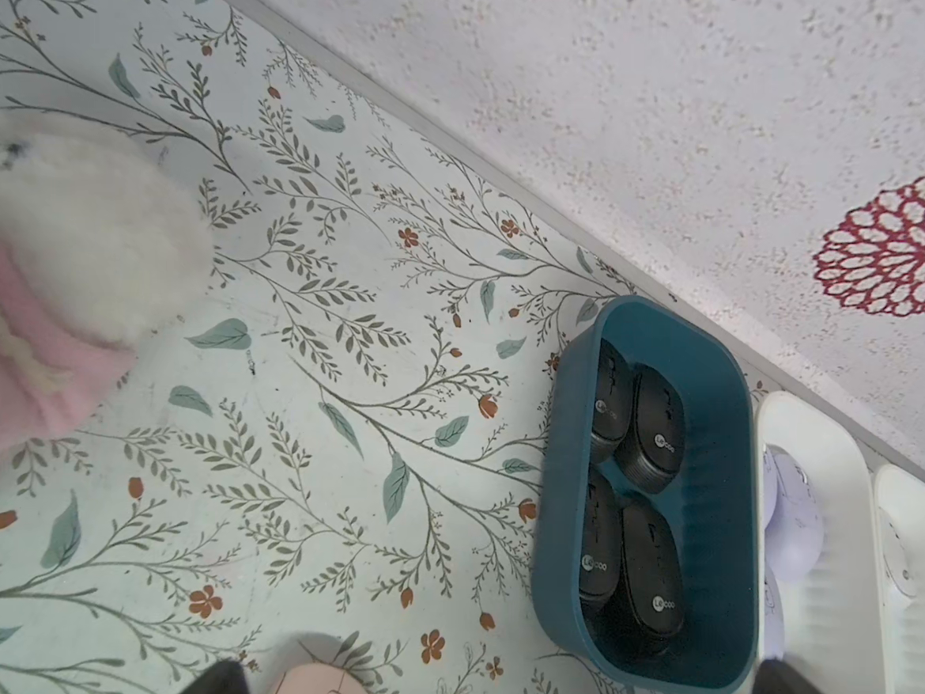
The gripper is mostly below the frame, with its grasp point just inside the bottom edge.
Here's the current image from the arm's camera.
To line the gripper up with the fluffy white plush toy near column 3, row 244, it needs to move 171 millimeters to the left.
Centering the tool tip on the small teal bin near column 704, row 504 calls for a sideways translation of 161 millimeters to the right.
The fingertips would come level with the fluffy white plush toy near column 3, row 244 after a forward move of 118 millimeters.
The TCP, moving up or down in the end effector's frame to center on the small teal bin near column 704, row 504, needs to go 186 millimeters down.
